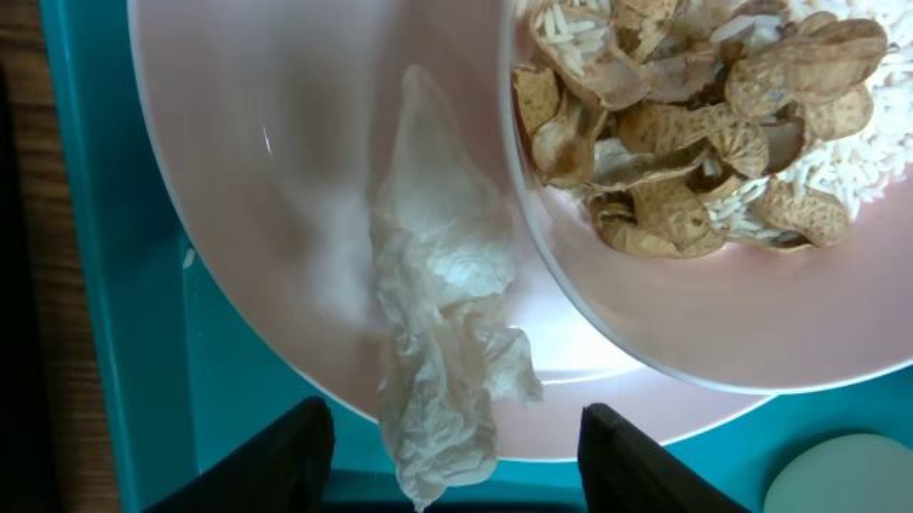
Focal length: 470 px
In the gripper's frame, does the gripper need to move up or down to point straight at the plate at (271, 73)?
You'd move up.
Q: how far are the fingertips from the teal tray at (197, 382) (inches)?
I'd put it at 3.2 in.
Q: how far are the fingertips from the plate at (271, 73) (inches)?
I'd put it at 3.2 in.
